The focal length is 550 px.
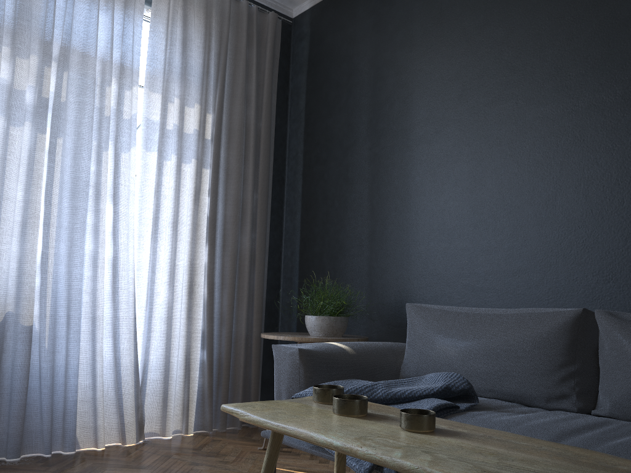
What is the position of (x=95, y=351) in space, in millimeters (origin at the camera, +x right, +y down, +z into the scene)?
(-1129, 549, 2808)

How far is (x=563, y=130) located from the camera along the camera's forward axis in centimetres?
246

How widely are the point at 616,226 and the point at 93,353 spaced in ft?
8.30

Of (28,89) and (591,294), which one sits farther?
(28,89)

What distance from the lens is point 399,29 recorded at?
330 cm

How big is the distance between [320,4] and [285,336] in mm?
2481

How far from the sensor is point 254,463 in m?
2.64

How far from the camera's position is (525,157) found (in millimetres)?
2584

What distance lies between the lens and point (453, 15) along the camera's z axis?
3.00m

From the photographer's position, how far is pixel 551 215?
246cm

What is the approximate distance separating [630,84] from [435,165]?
1.00 metres

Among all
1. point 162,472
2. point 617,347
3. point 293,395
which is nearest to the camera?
point 617,347

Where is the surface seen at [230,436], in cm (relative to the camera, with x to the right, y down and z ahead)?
(-49, 111, 317)

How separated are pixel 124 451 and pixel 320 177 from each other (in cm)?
204

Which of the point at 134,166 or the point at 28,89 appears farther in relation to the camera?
the point at 134,166

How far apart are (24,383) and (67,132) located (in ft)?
4.21

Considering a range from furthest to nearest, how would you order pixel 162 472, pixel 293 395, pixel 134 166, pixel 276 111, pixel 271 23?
pixel 276 111 → pixel 271 23 → pixel 134 166 → pixel 162 472 → pixel 293 395

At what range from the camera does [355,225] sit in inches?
134

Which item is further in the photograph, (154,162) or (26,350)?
(154,162)

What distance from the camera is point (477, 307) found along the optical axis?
8.84 ft

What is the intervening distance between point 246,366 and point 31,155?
1.75 metres

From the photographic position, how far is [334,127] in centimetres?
366

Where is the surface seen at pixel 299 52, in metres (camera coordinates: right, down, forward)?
(-0.12, -1.43, 4.05)
